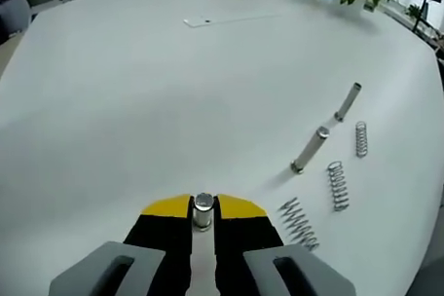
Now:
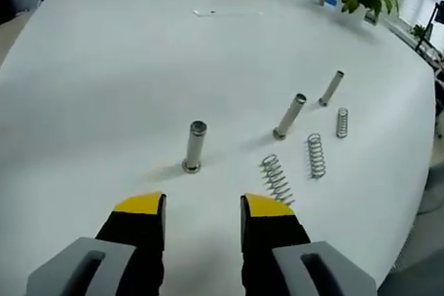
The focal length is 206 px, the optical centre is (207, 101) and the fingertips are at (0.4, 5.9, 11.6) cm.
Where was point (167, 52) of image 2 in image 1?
[164, 76]
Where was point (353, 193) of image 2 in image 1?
[376, 217]
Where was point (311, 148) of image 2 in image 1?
[332, 176]
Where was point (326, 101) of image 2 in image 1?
[342, 116]
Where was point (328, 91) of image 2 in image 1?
[344, 105]
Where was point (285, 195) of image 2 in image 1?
[308, 237]
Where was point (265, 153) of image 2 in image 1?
[285, 194]
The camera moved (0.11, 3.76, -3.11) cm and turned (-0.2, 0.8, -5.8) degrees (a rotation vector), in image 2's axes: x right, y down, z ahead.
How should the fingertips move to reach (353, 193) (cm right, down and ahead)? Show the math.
Match in image 1: (376, 217)
Lens distortion: too large to triangulate
Depth by eye: about 17.1 cm
Right of the camera: about 16.4 cm
Down from the camera: about 10.2 cm
From the fingertips = (right, down, depth) - fingertips = (16.4, 10.2, 17.1) - (0.4, 5.9, 11.6) = (16.0, 4.3, 5.5) cm
Between the fingers? no
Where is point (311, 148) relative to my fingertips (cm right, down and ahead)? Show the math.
Match in image 1: (332, 176)
Lens distortion: too large to triangulate
Depth by eye: about 21.2 cm
Right of the camera: about 11.9 cm
Down from the camera: about 5.4 cm
From the fingertips = (right, down, depth) - fingertips = (11.9, 5.4, 21.2) - (0.4, 5.9, 11.6) = (11.5, -0.5, 9.6) cm
Between the fingers? no
